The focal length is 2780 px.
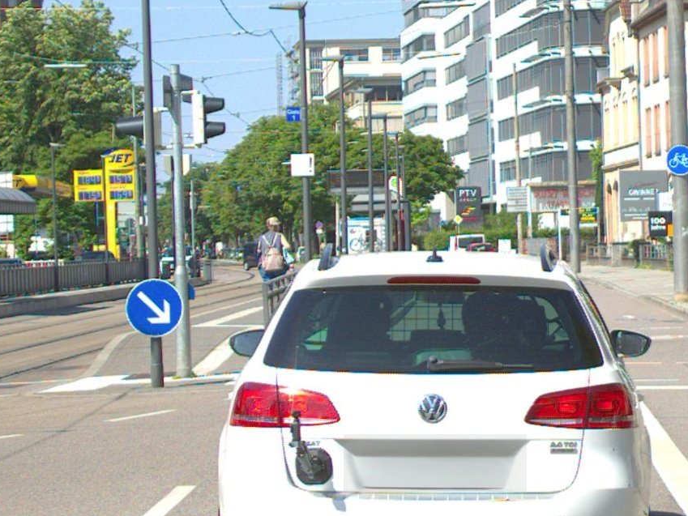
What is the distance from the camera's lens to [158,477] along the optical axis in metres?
17.6

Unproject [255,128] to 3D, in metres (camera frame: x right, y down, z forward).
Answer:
(-1.00, -1.46, 31.53)

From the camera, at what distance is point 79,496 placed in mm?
16405

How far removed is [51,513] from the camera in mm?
15650

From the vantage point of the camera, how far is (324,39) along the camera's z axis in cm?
3950

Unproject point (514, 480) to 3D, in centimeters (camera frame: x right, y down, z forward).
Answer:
(62, 81, 1010)

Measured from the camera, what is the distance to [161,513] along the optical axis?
15218 millimetres

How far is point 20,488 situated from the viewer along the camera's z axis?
677 inches

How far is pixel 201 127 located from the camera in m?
31.2

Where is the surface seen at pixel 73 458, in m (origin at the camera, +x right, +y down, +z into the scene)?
(-1.88, 1.39, 19.38)

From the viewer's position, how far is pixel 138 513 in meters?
15.1

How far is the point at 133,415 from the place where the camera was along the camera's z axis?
24.2 metres
